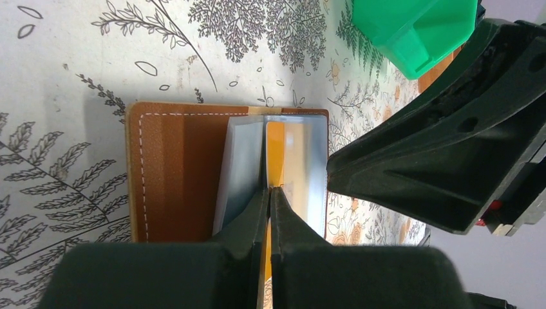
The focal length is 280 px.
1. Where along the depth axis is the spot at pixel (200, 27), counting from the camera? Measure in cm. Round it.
12 centimetres from the camera.
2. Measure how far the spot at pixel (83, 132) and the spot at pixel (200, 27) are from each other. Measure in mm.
It comes to 64 millimetres.
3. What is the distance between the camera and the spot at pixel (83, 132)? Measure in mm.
Maybe 87 millimetres.
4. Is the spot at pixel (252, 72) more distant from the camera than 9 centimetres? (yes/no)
Yes
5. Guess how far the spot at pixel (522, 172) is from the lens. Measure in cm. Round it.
Estimated at 13 centimetres.
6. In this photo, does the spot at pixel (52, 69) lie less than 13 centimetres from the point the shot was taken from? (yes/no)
Yes
